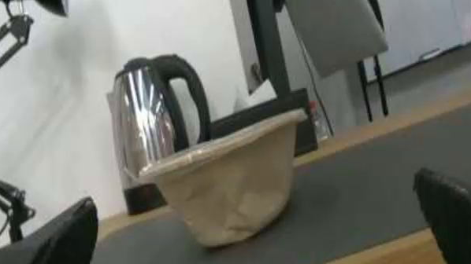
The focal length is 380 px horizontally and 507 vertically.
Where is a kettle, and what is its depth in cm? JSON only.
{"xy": [150, 130], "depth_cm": 79.2}
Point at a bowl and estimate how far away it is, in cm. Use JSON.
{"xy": [228, 185], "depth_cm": 32.3}
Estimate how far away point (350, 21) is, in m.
1.818
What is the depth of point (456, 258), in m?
0.104
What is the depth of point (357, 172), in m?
0.482
